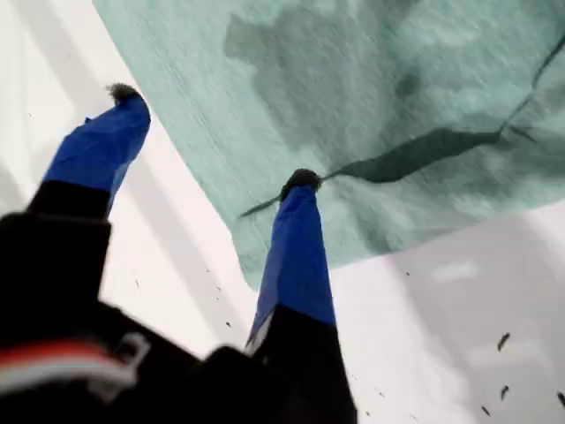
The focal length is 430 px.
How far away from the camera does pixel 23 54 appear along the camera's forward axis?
279mm

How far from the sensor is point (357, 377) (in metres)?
0.263

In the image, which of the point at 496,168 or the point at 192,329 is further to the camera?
the point at 192,329

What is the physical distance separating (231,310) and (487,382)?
0.155 m

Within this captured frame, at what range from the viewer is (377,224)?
0.696 feet

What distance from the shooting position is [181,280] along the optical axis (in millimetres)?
299

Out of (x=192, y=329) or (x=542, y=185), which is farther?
(x=192, y=329)

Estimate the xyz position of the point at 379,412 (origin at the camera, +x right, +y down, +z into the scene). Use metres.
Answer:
(0.061, 0.122, 0.267)

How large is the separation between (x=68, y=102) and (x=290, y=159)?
0.512 feet

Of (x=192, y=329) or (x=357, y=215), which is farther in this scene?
(x=192, y=329)

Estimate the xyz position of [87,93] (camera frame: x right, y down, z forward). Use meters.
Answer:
(-0.117, -0.073, 0.267)

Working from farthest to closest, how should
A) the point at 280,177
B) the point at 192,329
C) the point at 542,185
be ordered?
the point at 192,329
the point at 280,177
the point at 542,185

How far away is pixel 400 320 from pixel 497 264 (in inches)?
2.35

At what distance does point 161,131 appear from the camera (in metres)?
0.253

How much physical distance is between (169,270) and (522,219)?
21.7cm

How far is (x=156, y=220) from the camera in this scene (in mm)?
284

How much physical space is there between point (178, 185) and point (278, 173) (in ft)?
0.229

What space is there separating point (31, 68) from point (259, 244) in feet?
0.614

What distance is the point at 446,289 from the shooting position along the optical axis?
0.684 feet

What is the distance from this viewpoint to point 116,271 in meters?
0.330

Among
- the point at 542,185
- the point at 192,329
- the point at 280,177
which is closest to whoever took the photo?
the point at 542,185

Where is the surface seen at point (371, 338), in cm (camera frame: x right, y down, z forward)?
(5.2, 7.1, 24.4)

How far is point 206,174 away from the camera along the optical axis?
0.820 feet
